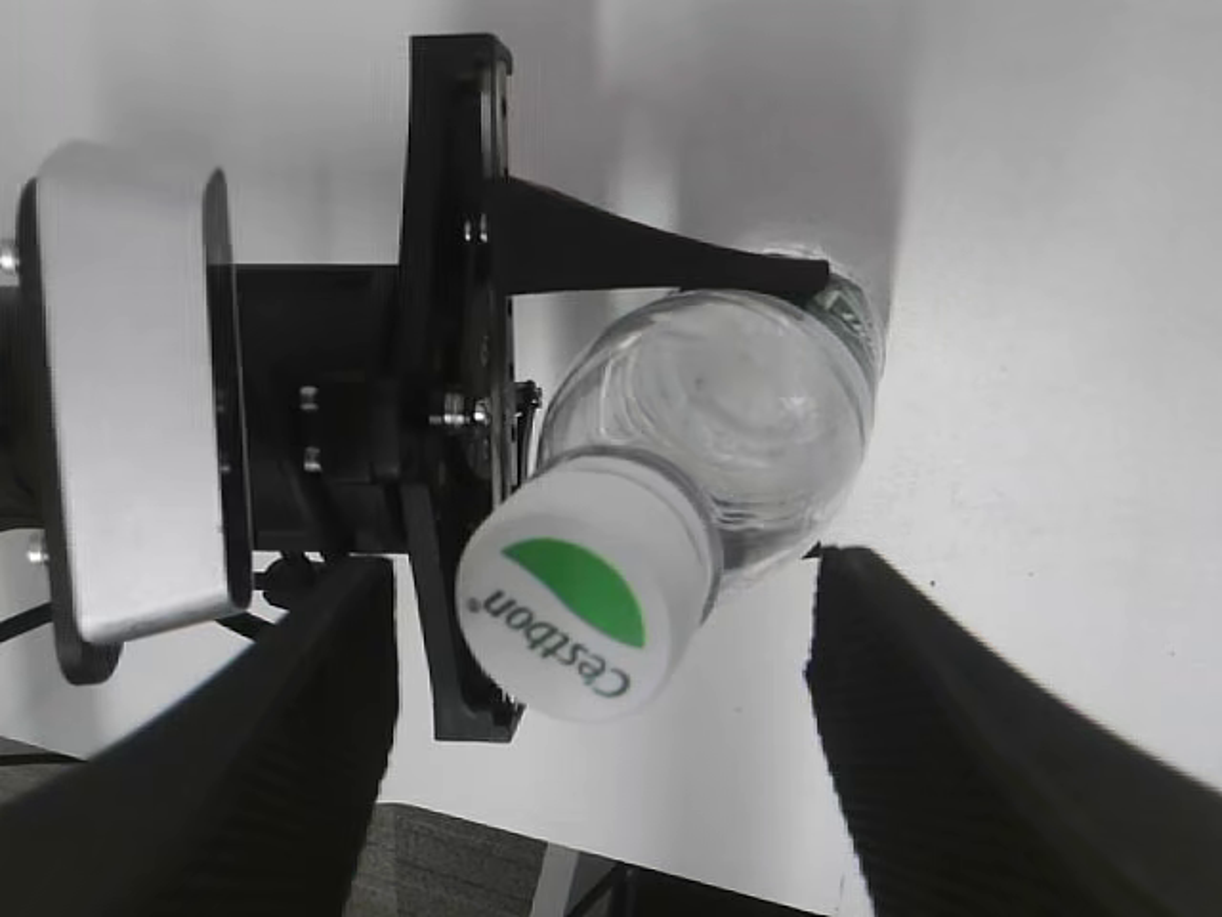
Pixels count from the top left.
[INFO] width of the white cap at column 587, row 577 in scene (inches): 1.2
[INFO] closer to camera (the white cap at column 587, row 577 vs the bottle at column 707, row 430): white cap
